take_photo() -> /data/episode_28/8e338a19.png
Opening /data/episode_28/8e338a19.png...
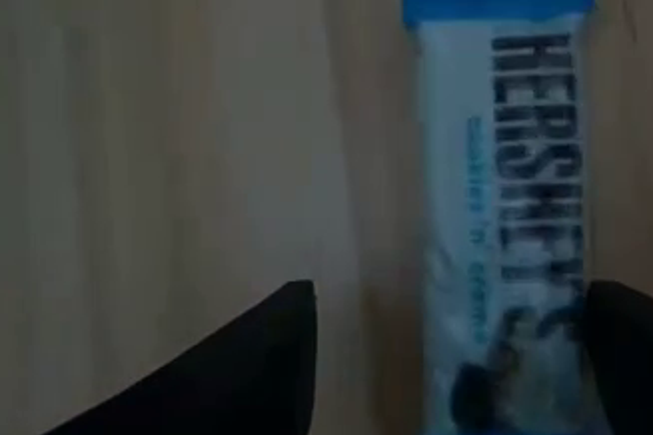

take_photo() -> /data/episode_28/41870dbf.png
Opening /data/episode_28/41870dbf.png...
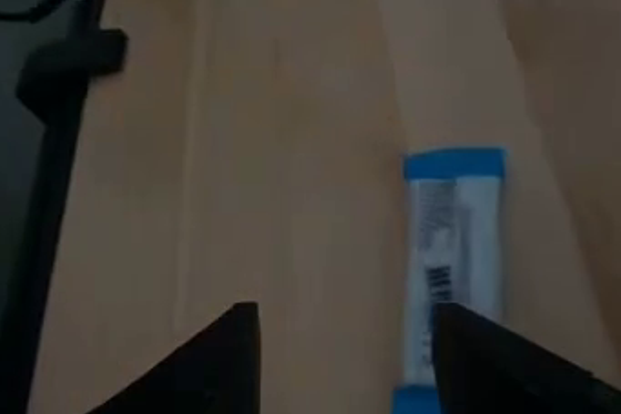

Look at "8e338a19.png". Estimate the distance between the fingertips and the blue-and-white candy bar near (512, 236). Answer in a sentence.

It measures 1.5 centimeters.

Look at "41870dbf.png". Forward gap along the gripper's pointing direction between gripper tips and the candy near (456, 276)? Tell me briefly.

6.4 centimeters ahead.

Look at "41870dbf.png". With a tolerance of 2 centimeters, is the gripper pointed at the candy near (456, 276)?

no

